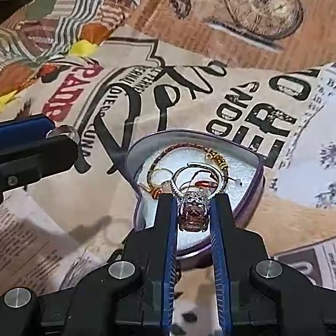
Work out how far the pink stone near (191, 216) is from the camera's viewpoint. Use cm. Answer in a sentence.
Its depth is about 13.6 cm.
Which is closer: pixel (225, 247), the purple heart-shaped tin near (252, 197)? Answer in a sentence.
Pixel (225, 247) is nearer.
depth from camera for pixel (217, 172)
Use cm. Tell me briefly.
About 24.2 cm.
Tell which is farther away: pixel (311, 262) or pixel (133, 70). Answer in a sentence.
Pixel (133, 70) is further away.
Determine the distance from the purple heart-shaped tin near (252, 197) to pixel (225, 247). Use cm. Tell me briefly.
About 13.8 cm.
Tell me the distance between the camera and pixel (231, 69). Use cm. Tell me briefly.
Roughly 39.7 cm from the viewpoint.
